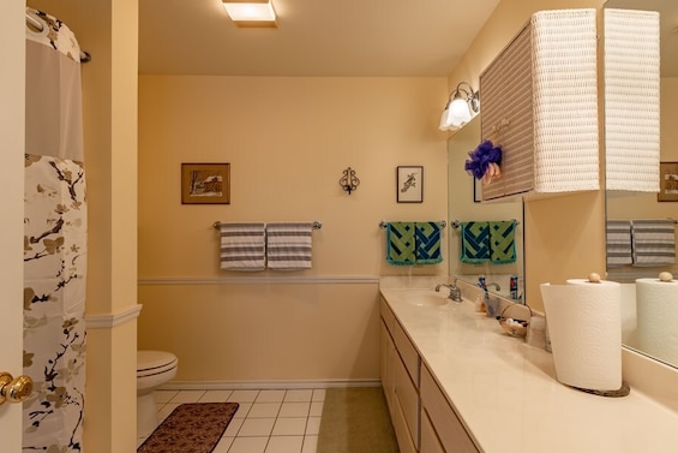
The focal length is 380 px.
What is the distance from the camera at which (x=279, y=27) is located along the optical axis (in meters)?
2.36

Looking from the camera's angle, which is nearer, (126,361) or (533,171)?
(533,171)

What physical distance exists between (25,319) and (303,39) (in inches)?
82.9

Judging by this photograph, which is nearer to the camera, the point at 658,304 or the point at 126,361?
the point at 658,304

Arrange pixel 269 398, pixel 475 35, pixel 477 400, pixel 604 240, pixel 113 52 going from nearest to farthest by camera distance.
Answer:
pixel 477 400 < pixel 604 240 < pixel 113 52 < pixel 475 35 < pixel 269 398

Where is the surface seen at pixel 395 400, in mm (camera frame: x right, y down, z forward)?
(320, 981, 2130)

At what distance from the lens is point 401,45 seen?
8.37 feet

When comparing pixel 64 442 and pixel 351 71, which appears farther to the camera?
pixel 351 71

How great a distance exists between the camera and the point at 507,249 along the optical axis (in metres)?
2.04

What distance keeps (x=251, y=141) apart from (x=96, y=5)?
4.81ft

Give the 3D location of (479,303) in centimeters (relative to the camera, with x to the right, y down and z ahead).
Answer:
(82, 45, 220)

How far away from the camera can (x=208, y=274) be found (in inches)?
120

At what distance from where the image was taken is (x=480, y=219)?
2.38m

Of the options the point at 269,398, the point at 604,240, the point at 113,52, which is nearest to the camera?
the point at 604,240

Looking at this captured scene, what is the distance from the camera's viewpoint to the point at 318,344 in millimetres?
3046

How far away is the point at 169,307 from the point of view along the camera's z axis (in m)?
3.04

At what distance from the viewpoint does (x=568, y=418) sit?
0.92 metres

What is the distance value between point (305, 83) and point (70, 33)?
178cm

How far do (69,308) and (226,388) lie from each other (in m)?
1.84

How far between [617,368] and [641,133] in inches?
27.2

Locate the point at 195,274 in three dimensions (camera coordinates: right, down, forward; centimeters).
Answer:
(-114, 38, 306)

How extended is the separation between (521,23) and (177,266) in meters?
2.81

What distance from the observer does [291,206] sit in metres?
3.05
